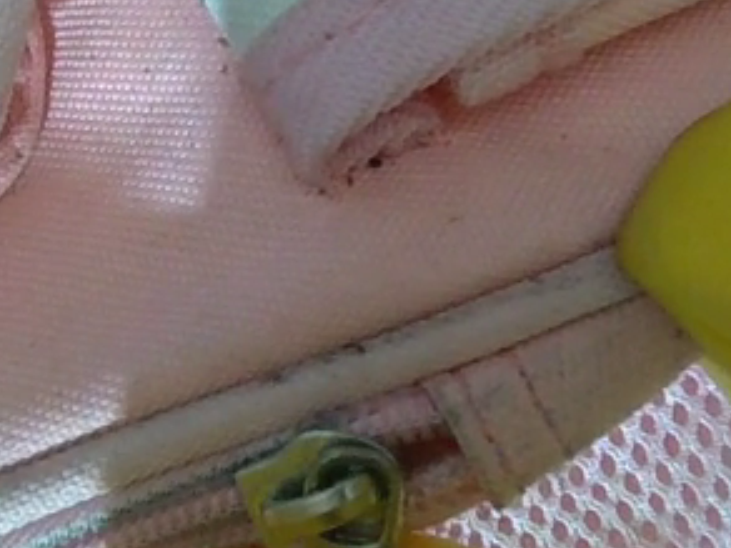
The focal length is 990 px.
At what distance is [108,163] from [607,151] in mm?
44

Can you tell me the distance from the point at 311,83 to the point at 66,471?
0.125 ft

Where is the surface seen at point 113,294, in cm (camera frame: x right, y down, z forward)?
(-2.2, 0.2, 8.5)

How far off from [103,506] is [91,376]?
0.01 meters

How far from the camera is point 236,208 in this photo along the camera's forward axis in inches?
3.34

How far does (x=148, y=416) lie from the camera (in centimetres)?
8.3

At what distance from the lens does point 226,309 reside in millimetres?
83

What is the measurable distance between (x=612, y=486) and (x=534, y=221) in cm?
3.0

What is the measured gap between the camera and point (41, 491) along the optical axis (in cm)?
8.1

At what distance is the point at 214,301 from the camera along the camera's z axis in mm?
83

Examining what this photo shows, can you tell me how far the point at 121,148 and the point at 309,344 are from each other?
0.080 feet

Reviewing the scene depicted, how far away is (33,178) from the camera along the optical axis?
0.09m

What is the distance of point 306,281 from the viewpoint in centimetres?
8.4

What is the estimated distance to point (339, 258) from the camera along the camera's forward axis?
3.30 inches

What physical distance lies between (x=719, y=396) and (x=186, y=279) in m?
0.05

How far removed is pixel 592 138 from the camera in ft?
0.28

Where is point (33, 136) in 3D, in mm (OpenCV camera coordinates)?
(-30, -12, 87)

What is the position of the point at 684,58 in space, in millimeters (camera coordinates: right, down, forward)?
(27, -19, 85)
